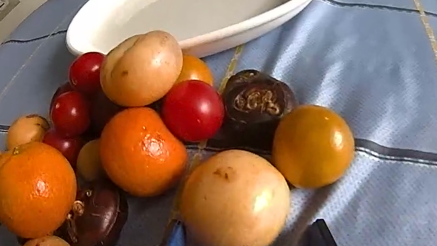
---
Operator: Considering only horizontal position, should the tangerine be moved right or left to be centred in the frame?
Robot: Right
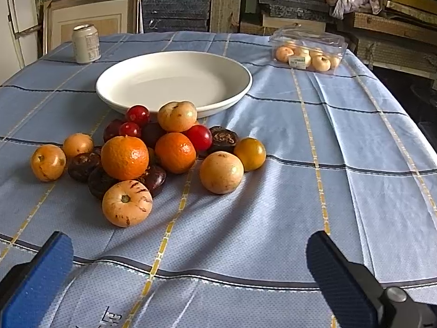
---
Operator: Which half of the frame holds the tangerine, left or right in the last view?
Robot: Left
